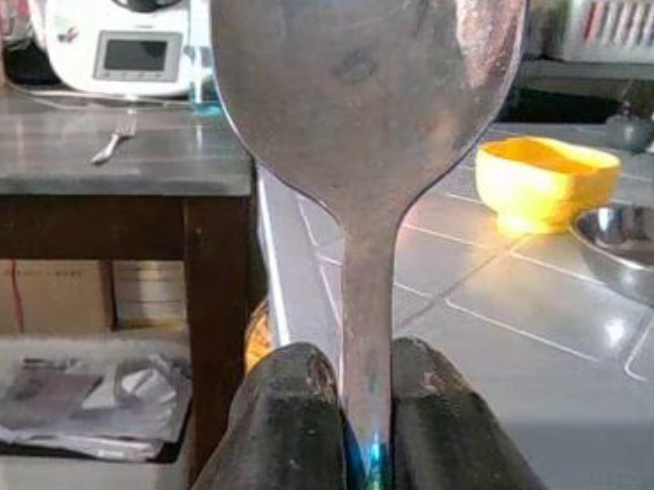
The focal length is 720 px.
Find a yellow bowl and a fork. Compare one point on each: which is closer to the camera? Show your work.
Yellow bowl: pixel (536, 183), depth ≈ 51.3 cm
Fork: pixel (128, 126), depth ≈ 88.9 cm
Depths: 51.3 < 88.9
Closer to the camera: yellow bowl
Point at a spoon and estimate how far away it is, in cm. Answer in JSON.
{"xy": [368, 20], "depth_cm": 10.9}
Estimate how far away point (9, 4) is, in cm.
119.5
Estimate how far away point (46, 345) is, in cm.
125.5
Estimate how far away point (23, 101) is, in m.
1.04
